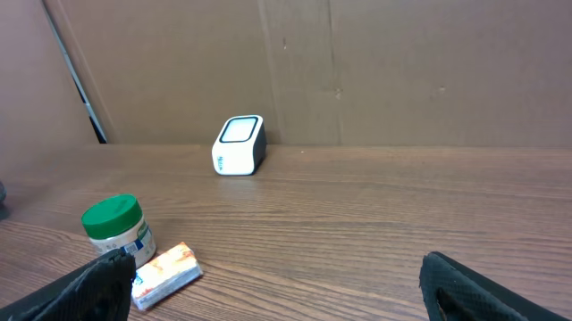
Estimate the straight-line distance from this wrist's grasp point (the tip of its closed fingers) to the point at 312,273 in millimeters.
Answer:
258

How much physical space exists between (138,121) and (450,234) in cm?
90.5

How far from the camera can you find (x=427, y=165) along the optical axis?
0.513 metres

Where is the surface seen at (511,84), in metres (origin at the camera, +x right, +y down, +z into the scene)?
(0.383, -0.126, 0.482)

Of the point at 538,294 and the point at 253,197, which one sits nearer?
the point at 538,294

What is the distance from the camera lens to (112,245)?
1.137 ft

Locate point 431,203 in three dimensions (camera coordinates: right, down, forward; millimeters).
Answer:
(211, 64, 413)

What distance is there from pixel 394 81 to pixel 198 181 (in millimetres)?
434

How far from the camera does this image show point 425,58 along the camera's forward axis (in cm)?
51.3

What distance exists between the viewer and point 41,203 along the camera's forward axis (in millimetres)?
615

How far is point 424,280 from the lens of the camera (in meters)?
0.095

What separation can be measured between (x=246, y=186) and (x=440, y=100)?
39.6 centimetres

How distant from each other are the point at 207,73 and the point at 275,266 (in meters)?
0.531

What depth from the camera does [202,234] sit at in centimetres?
43.1

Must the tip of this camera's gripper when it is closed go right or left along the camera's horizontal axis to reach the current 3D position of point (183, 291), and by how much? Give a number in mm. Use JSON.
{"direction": "left", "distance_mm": 116}

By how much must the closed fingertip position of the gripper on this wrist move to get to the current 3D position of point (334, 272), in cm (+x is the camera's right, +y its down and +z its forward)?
(5.8, 9.4, 23.4)

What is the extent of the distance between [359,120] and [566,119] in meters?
0.336

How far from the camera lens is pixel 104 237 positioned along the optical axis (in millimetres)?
342

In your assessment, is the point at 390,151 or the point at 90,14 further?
the point at 90,14

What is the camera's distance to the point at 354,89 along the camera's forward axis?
58.8cm

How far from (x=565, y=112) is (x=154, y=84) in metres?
0.908

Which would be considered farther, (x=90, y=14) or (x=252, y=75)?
(x=90, y=14)

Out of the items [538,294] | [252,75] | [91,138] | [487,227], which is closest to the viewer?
[538,294]

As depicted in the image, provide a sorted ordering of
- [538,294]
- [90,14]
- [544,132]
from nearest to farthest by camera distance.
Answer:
[538,294] → [544,132] → [90,14]

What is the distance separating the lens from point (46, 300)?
0.198ft

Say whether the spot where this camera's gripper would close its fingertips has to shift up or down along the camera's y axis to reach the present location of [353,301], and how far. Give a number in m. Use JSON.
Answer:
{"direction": "down", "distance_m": 0.109}

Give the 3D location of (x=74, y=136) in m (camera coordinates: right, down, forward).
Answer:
(-0.729, -0.079, 1.002)
